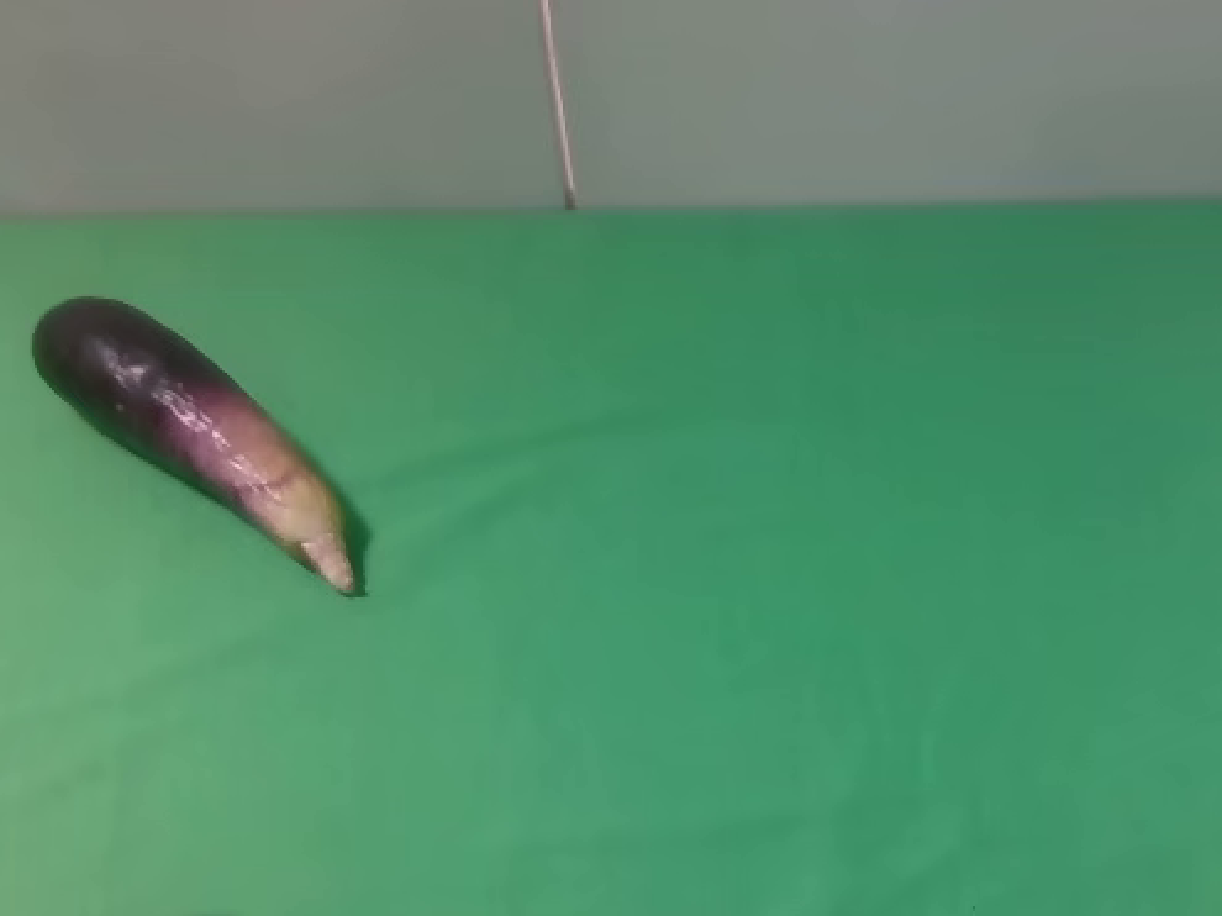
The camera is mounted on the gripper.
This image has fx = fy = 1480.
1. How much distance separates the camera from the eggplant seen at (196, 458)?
Approx. 20.5 inches
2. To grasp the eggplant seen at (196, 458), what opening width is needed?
Approx. 1.5 inches
